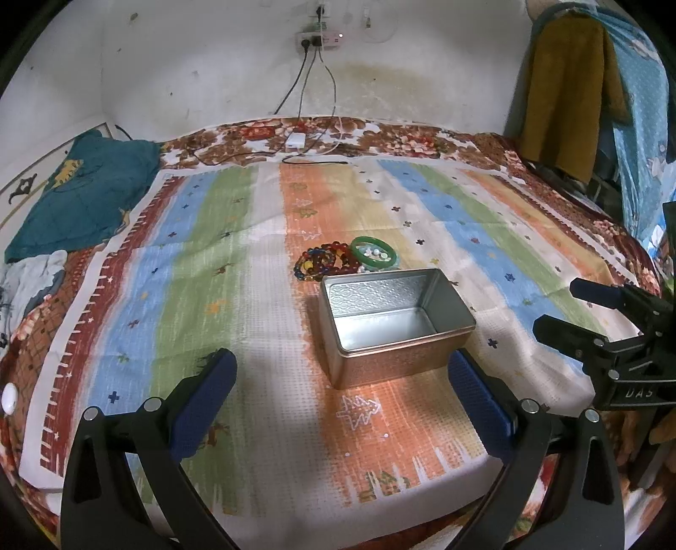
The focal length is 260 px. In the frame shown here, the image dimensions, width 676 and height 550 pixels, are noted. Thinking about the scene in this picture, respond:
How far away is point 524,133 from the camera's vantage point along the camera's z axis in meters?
0.927

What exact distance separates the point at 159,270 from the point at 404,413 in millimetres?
401

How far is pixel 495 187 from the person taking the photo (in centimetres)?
78.5

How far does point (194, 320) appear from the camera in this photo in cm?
28.4

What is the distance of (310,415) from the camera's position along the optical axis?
0.711ft

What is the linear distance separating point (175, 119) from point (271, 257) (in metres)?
0.972

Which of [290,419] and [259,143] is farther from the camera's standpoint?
[259,143]

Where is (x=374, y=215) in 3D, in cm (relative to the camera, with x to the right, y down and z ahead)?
(6.3, -12.7, 50.6)

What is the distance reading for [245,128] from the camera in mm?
873

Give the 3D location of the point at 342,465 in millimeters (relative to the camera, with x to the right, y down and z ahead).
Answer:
(0, 157, 179)

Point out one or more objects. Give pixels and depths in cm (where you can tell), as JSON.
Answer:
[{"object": "beads", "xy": [323, 262], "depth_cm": 38.7}, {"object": "tin", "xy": [393, 322], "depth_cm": 31.1}, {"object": "bed", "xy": [262, 423], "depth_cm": 20.1}, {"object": "cables", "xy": [312, 147]}, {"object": "green bangle", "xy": [374, 256]}]

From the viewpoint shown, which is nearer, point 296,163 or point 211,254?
point 211,254

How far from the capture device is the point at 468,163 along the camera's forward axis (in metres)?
0.938

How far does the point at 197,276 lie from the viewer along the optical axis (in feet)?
1.131

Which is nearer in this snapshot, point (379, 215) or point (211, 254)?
point (211, 254)

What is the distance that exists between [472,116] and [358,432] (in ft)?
4.847

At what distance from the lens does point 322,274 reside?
14.45 inches

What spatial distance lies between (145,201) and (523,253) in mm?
940
